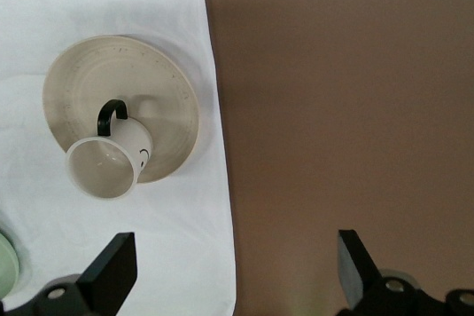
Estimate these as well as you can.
**what's the forward distance to the gray plate located at column 80, row 75 from the fingertips along the gripper's pointing direction
(in mm)**
336

**Which way to the gray plate located at column 80, row 75 from the tool tip, left or right?**
left

**What side-to-side motion aligns the claw with the mug located at column 107, row 163 in mm? Use signs: + is right.**
-223

**Wrist camera view: which way, up or down, to aim the gripper at the gray plate located at column 80, row 75?**
up

